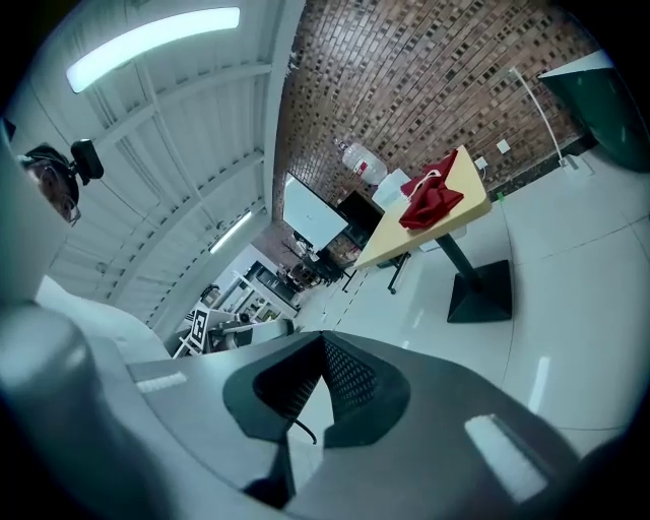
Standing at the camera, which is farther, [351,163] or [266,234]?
[266,234]

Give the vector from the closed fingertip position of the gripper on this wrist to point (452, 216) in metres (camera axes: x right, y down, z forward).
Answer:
(0.332, -0.155, 0.210)

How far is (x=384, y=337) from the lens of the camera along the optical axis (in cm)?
121.4

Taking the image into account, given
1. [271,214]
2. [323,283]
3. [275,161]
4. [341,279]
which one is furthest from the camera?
[323,283]

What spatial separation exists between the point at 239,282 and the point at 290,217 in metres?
2.047

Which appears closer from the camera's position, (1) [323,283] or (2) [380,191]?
(2) [380,191]

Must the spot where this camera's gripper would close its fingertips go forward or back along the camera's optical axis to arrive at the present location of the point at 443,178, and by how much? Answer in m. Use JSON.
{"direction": "forward", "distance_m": 0.359}

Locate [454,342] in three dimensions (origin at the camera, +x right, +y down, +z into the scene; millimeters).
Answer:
(765, 504, 671)

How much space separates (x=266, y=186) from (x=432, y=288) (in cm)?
347.6

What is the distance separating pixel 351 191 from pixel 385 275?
1.222 m

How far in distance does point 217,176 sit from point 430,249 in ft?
10.282

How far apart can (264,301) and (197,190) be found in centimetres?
256.1

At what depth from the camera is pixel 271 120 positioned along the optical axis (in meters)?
1.676

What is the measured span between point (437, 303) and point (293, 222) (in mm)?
2192

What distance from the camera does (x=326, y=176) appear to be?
2.020m

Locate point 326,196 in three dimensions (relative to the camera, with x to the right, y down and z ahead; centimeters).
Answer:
(4.0, -95.7, 233.9)

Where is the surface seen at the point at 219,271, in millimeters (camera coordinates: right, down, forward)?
(-2532, 359, 3323)

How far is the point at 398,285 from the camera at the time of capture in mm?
1567

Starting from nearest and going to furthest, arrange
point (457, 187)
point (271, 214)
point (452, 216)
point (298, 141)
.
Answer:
point (452, 216) → point (457, 187) → point (298, 141) → point (271, 214)

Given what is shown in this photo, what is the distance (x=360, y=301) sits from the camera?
2.043 meters

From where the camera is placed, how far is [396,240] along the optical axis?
538 mm

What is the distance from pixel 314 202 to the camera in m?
1.673

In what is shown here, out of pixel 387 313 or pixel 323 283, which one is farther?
pixel 323 283

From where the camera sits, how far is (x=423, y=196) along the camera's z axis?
419 millimetres

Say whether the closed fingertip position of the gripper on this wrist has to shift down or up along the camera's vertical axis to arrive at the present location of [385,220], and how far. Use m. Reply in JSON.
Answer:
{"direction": "up", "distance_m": 0.262}

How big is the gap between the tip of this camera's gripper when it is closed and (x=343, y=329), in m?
1.983

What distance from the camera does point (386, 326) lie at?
1.294 metres
